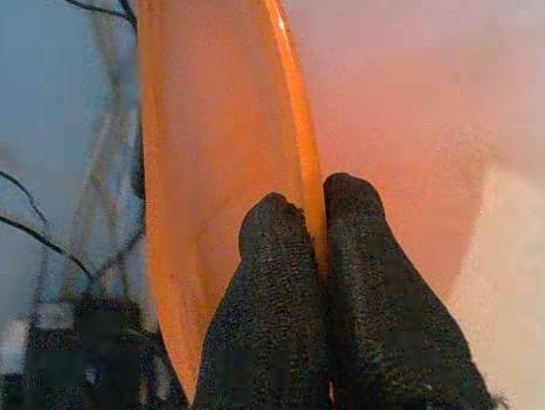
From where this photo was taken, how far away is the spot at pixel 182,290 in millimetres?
about 244 mm

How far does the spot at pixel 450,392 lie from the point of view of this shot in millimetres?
about 58 mm

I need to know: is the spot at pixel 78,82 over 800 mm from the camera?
no

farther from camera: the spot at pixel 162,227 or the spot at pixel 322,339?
the spot at pixel 162,227

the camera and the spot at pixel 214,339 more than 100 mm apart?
no

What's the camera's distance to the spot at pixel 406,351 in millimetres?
about 60 mm

